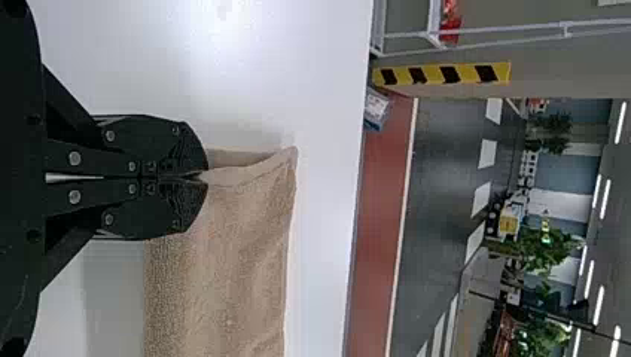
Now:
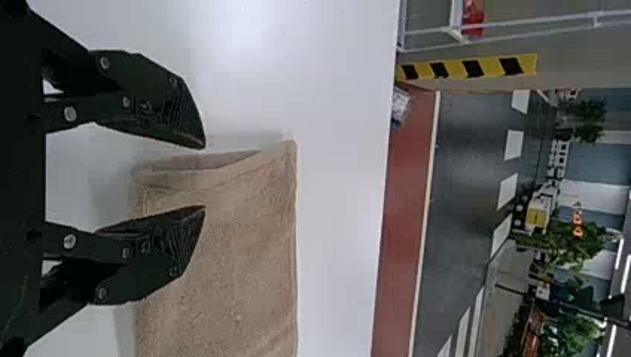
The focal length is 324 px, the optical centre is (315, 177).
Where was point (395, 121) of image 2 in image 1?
[374, 125]
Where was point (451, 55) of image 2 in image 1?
[429, 61]
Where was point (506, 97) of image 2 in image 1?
[481, 105]
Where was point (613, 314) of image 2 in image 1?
[578, 318]
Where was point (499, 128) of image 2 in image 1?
[474, 136]
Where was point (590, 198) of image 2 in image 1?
[556, 207]
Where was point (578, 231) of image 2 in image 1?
[546, 238]
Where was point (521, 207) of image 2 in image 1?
[494, 215]
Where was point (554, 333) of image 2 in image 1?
[524, 338]
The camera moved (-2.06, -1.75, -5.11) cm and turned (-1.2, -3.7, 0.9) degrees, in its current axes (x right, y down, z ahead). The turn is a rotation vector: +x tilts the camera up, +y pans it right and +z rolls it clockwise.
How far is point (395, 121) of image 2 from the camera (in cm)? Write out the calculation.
Same point in image 1: (374, 125)
Lens distortion: small
With the camera's turn undone = (374, 125) rotated by (1.2, 3.7, -0.9) degrees = (395, 116)
Disparity in y = 116 - 121 = -5 px, too small to triangulate
Estimated depth ≈ 205.3 cm
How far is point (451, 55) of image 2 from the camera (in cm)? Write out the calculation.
Same point in image 1: (429, 61)
Lens distortion: small
With the camera's turn undone = (429, 61) rotated by (1.2, 3.7, -0.9) degrees = (452, 48)
Disparity in y = 48 - 55 = -7 px, too small to triangulate
Estimated depth ≈ 185.9 cm
